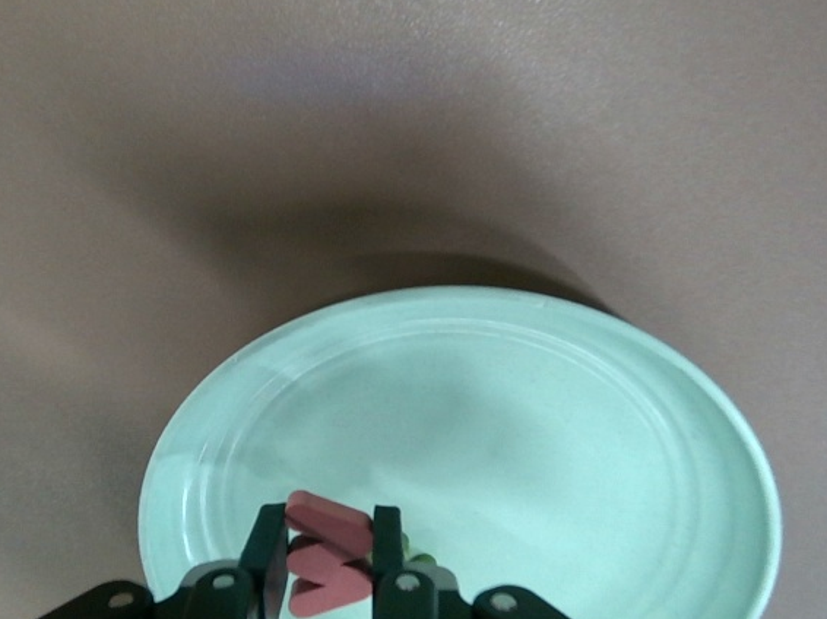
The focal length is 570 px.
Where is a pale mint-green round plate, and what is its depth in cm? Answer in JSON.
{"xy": [553, 453], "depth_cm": 18.4}
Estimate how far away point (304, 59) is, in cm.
14.6
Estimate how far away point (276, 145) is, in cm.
15.5
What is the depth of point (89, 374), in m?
0.189
